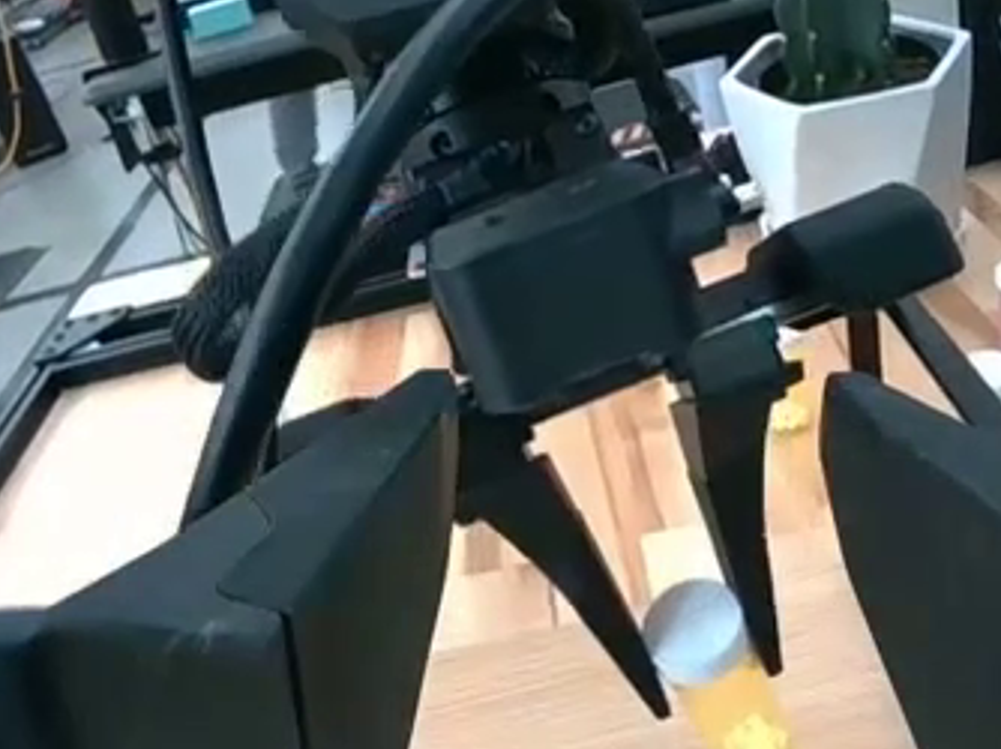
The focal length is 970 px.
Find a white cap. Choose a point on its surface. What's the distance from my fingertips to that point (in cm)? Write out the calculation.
Where the fingertips would meet: at (644, 412), depth ≈ 11.0 cm
White cap: at (696, 621), depth ≈ 24.1 cm
Ahead = object depth − fingertip depth = 24.1 − 11.0 = 13.1 cm
Right of the fingertips ≈ 2.5 cm
Down from the fingertips ≈ 7.5 cm
Straight-line distance = √(ahead² + right² + down²) = √(13.1² + 2.5² + 7.5²) = 15.3 cm
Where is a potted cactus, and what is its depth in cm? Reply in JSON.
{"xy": [849, 88], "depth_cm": 55.7}
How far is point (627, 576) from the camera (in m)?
0.449
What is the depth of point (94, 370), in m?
0.727
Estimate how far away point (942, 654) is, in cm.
7.9
